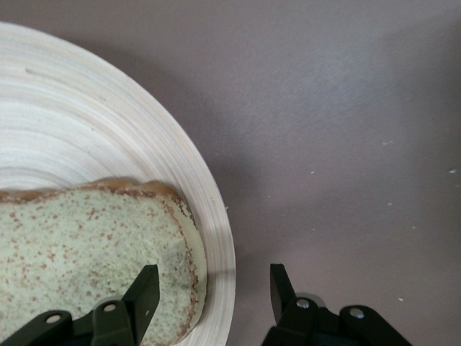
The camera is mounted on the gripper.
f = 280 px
Which way should a virtual pan shift the view, left or right, so that the bread at 77,243 drifts toward the centre? Answer in JSON. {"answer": "left"}
For someone facing the lens head-on, which arm, right or left, would have to reach across their body to touch the plate at 79,122? Answer in JSON. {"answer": "left"}
After giving the photo a quarter turn to the left, is the gripper above or below the bread at 77,243? Answer in JSON. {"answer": "above"}
